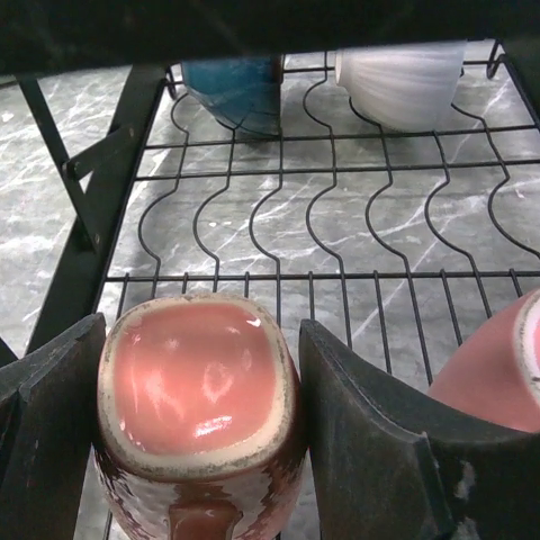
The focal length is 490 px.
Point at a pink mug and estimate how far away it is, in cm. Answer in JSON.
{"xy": [201, 444], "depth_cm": 10.0}
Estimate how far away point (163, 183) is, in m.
0.374
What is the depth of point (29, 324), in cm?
30.5
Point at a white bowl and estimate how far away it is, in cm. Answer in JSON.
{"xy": [397, 79], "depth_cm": 33.3}
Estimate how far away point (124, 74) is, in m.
0.488
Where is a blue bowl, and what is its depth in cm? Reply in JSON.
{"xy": [235, 84], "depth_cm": 32.7}
